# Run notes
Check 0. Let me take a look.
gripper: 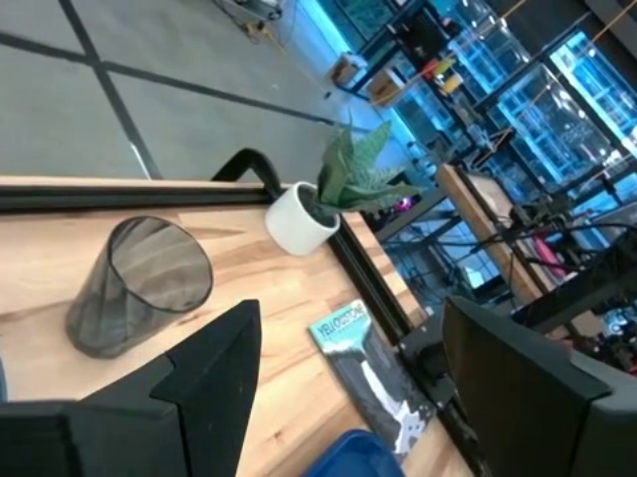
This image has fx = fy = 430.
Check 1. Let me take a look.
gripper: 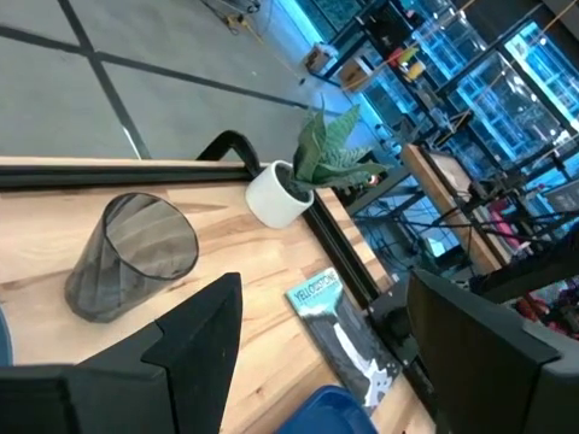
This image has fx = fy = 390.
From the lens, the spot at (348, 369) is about 0.60 metres away.
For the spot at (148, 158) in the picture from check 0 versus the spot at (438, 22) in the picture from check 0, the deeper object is the spot at (438, 22) in the picture from check 0.
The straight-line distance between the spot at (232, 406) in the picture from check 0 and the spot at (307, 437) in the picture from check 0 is 0.45 metres.
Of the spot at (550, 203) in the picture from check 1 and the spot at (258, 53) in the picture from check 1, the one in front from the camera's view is the spot at (550, 203) in the picture from check 1.
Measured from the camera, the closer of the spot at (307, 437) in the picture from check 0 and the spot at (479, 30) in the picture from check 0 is the spot at (307, 437) in the picture from check 0.
